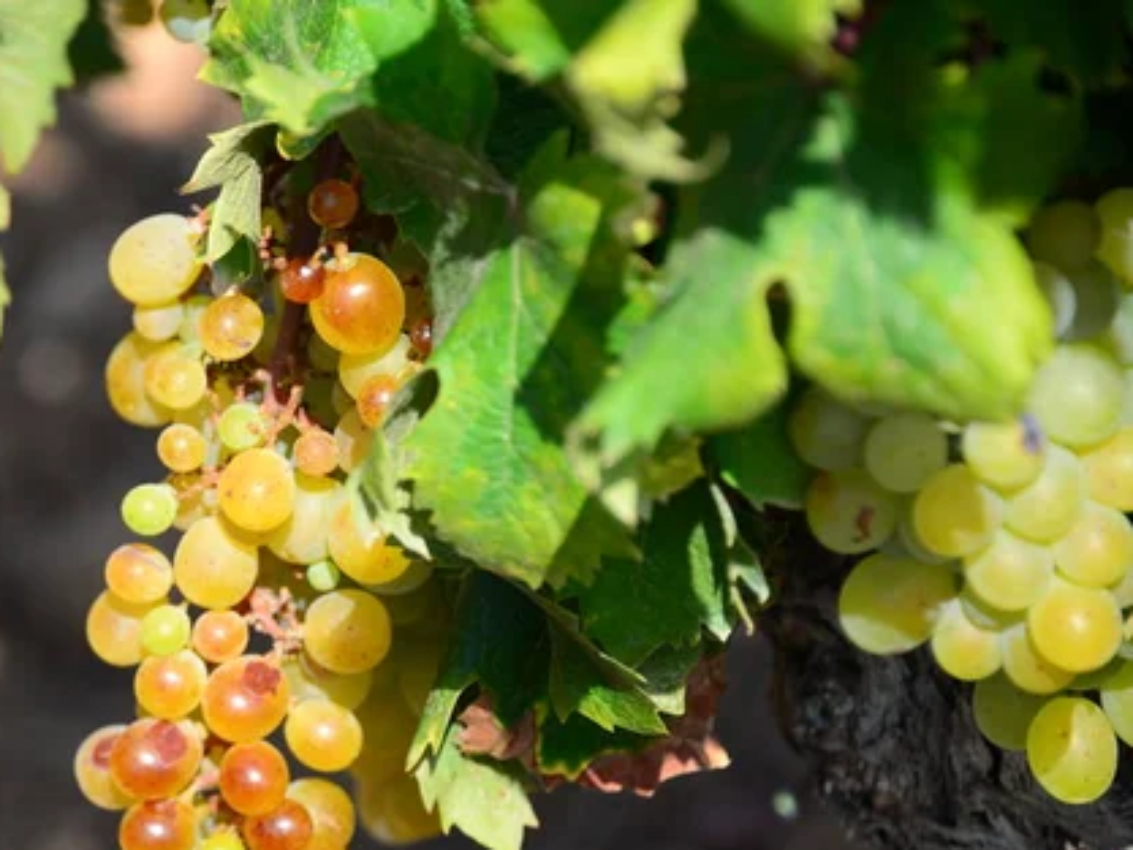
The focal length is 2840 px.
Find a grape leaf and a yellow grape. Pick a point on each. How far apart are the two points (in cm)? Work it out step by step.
Grape leaf: at (840, 248), depth ≈ 39.1 cm
Yellow grape: at (892, 604), depth ≈ 47.1 cm
Difference across the image ≈ 5.6 cm
Depth difference = 47.1 - 39.1 = 8.0 cm
Total distance = sqrt(difference across the image^2 + depth difference^2) = sqrt(5.6^2 + 8.0^2) = 9.8 cm
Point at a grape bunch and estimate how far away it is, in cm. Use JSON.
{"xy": [264, 568], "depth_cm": 52.3}
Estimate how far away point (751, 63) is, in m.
0.391
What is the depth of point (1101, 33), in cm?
39.7
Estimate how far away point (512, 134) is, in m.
0.465
